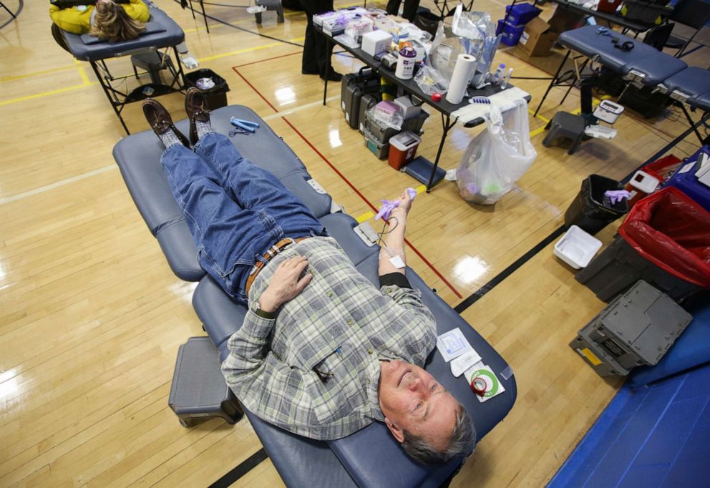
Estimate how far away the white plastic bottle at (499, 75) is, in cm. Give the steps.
Edges: (501, 63), (497, 84)
Physical size ≈ 16.2 cm
Size in pixels = √((501 − 497)² + (84 − 63)²) = 21 px
Focal length ≈ 330 px
Depth = focal length × physical size ÷ size in pixels = 330 × 16.2 ÷ 21 = 254.6 cm
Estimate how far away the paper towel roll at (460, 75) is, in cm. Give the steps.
Edges: (468, 54), (453, 104)
Physical size ≈ 35.2 cm
Size in pixels = √((468 − 453)² + (104 − 54)²) = 52 px
Depth = focal length × physical size ÷ size in pixels = 330 × 35.2 ÷ 52 = 223.4 cm
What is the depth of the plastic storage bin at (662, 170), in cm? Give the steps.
Edges: (641, 170), (683, 161)
Physical size ≈ 37.4 cm
Size in pixels = √((683 − 641)² + (170 − 161)²) = 43 px
Depth = focal length × physical size ÷ size in pixels = 330 × 37.4 ÷ 43 = 287.0 cm
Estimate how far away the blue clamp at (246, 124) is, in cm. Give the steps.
Edges: (229, 120), (259, 128)
Physical size ≈ 21.0 cm
Size in pixels = √((259 − 229)² + (128 − 120)²) = 31 px
Depth = focal length × physical size ÷ size in pixels = 330 × 21.0 ÷ 31 = 223.5 cm
